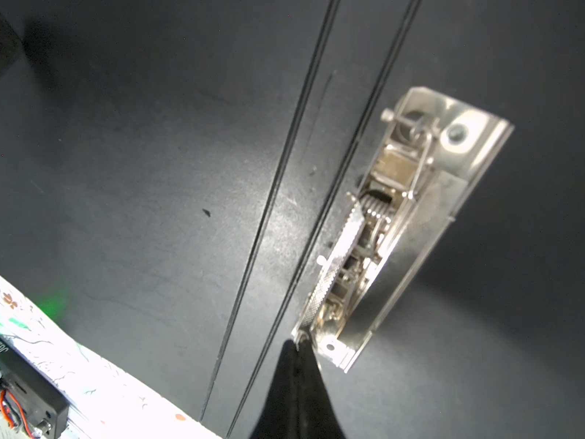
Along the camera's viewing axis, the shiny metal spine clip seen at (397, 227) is 7.6 cm out.
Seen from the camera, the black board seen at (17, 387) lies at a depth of 23.8 cm.
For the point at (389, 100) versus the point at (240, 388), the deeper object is the point at (240, 388).
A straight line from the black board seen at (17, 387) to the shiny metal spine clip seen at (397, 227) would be 35.8 cm long.
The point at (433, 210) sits 7.2 cm from the camera.
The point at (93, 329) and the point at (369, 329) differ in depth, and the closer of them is the point at (369, 329).
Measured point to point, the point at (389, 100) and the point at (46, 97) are 15.1 cm apart.
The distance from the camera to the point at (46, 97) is 11.7 cm.
